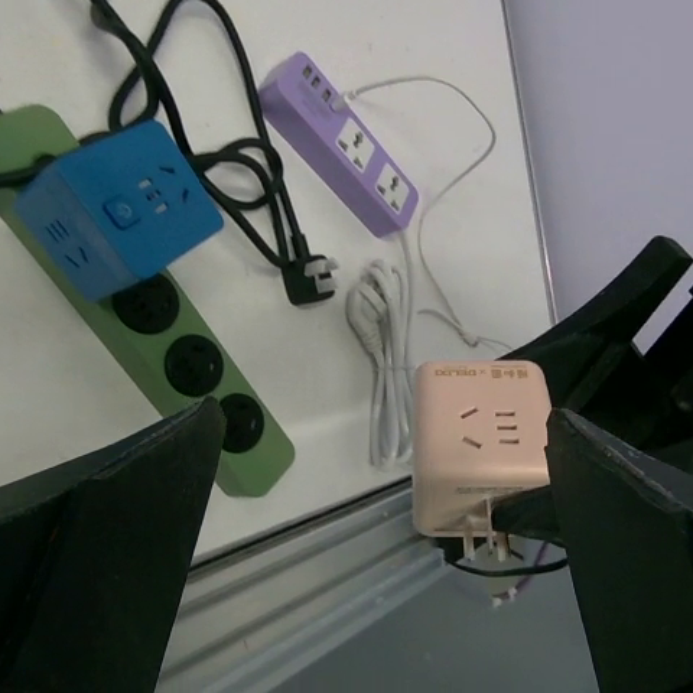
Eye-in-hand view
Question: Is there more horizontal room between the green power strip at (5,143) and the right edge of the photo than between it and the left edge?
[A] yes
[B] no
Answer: A

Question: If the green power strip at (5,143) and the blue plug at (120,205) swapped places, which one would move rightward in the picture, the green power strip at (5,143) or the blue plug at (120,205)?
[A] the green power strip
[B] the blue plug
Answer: A

